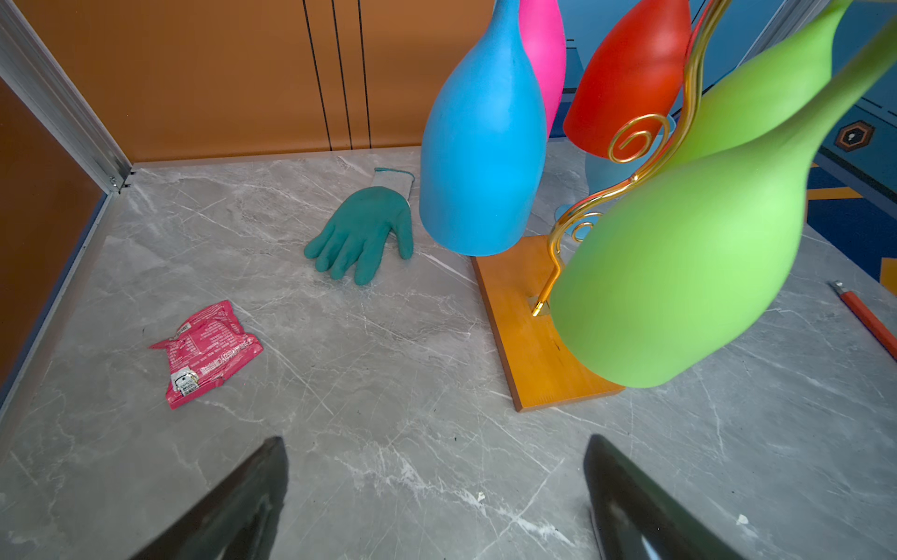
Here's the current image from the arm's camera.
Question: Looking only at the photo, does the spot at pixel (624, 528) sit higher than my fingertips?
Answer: no

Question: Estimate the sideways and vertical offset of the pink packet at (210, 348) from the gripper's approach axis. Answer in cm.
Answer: left: 23.1 centimetres, down: 12.2 centimetres

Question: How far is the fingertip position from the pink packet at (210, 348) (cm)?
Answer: 32.9 centimetres

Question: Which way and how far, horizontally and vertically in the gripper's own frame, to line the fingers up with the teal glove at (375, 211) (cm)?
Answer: left: 8.4 centimetres, down: 3.8 centimetres

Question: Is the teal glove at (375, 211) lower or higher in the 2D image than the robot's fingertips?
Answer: higher

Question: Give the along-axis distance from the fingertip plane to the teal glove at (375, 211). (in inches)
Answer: 15.0 inches

